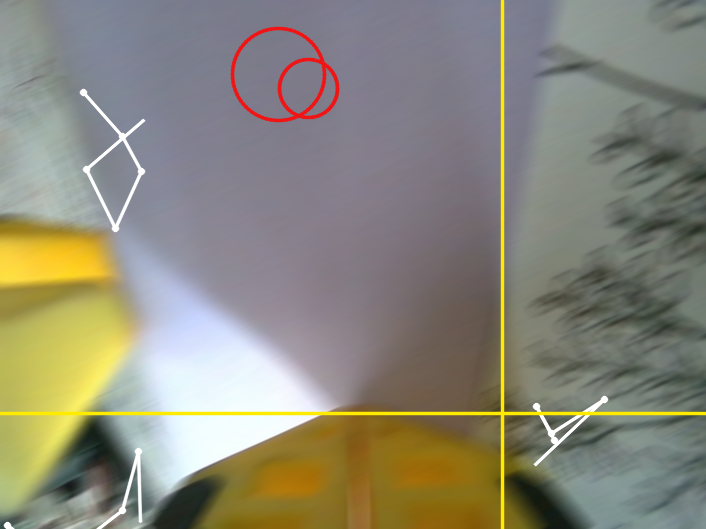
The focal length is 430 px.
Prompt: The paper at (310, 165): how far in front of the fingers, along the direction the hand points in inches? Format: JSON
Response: {"result_in": 0.3}

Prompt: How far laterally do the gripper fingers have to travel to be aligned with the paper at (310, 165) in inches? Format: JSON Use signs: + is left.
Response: {"left_in": 0.4}

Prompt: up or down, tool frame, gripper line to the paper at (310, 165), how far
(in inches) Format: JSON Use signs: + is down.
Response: {"down_in": -2.2}

